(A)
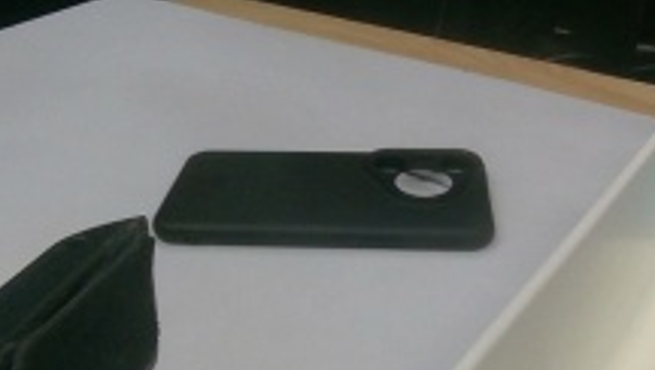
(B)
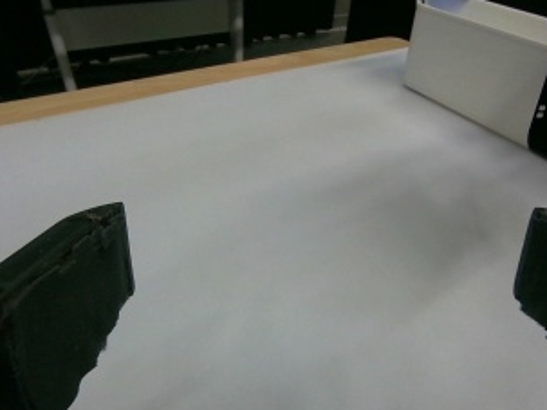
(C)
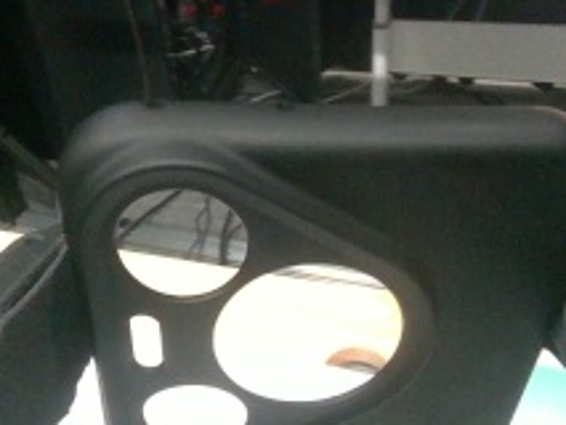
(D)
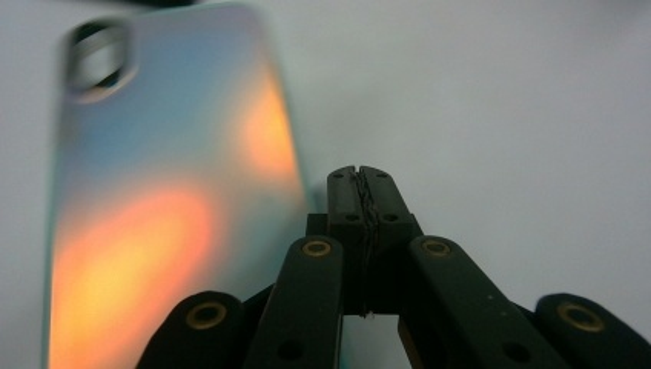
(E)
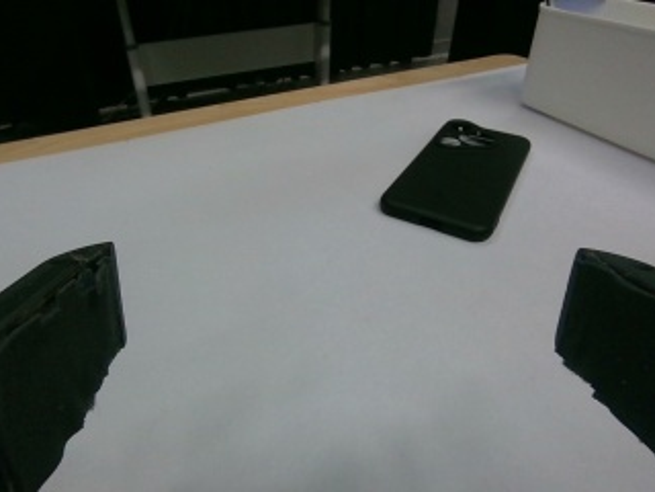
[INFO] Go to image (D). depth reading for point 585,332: 54mm
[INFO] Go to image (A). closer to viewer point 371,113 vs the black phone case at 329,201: the black phone case at 329,201
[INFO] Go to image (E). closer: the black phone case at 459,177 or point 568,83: the black phone case at 459,177
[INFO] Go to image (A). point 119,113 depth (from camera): 448mm
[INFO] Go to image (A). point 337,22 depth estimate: 649mm
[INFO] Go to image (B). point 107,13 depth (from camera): 1531mm
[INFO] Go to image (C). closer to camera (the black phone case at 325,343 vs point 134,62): the black phone case at 325,343
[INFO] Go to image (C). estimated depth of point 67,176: 77mm
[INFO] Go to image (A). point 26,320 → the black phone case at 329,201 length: 259mm
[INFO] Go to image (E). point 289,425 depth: 186mm
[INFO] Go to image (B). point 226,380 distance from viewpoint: 189mm
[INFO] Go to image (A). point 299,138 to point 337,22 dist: 276mm
